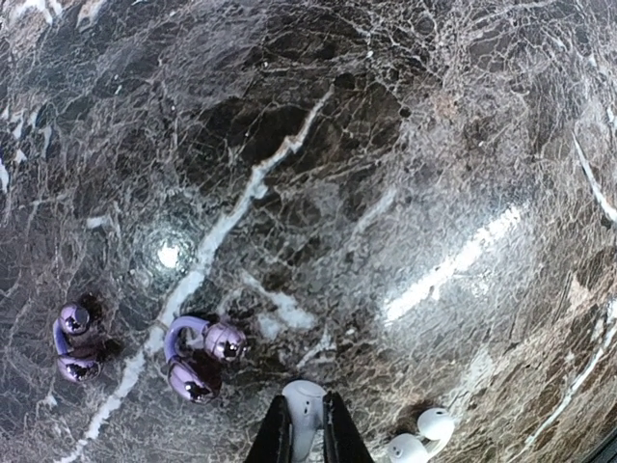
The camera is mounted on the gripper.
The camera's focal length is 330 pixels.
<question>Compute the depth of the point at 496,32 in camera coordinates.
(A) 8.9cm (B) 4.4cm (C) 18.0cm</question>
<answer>A</answer>
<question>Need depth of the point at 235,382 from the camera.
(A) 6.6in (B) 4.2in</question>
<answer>B</answer>
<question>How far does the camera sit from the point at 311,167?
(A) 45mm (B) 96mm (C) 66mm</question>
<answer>B</answer>
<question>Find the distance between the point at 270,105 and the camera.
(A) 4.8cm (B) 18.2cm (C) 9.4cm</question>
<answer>C</answer>
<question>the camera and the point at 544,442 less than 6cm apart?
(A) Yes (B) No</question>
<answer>B</answer>
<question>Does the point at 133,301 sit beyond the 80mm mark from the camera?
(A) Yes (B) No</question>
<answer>A</answer>
